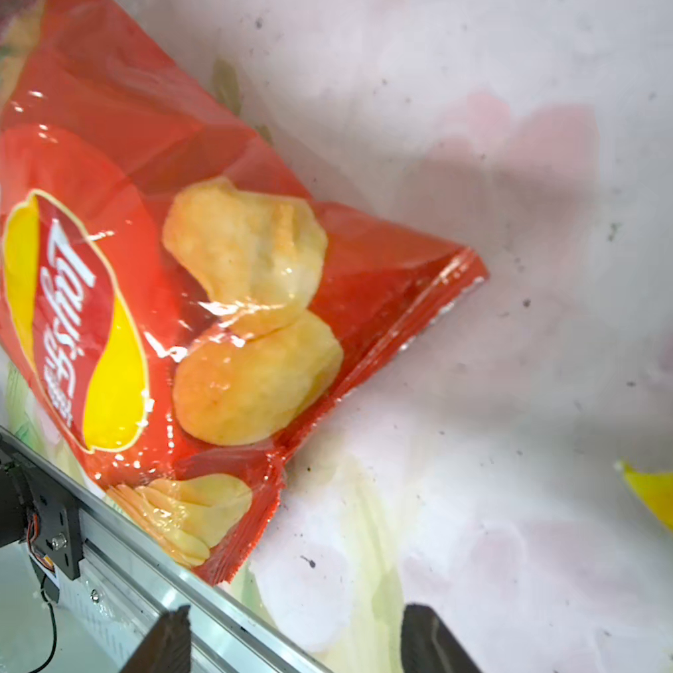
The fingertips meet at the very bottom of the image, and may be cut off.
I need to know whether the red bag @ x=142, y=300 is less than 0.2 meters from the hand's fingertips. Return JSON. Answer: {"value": true}
